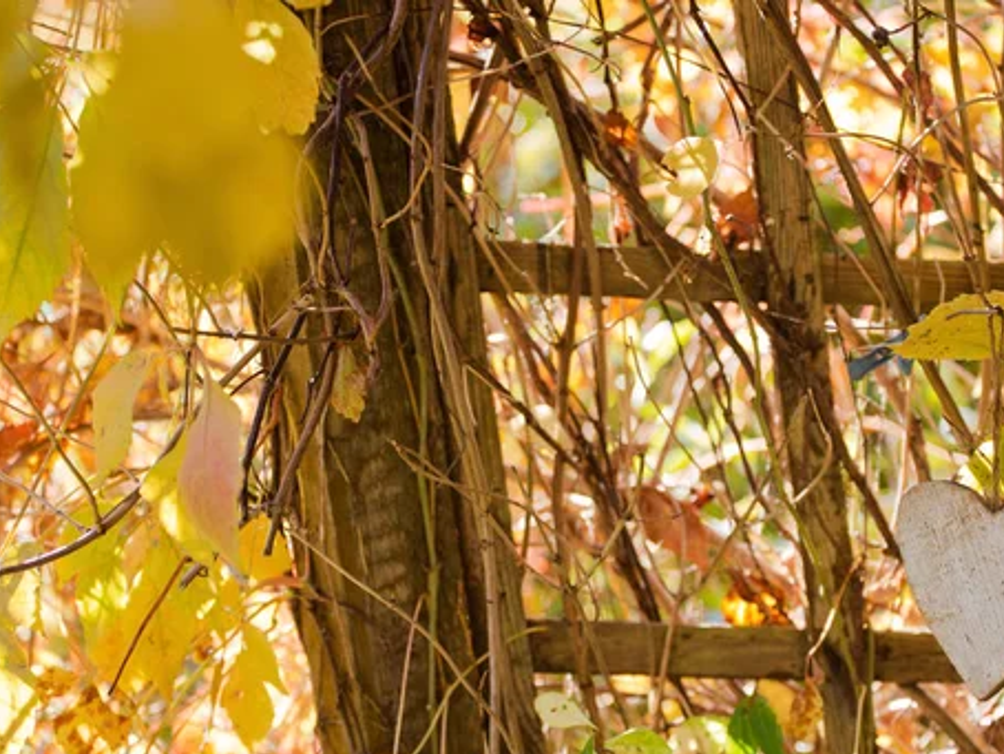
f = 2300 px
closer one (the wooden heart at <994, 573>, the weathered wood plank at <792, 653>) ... wooden heart
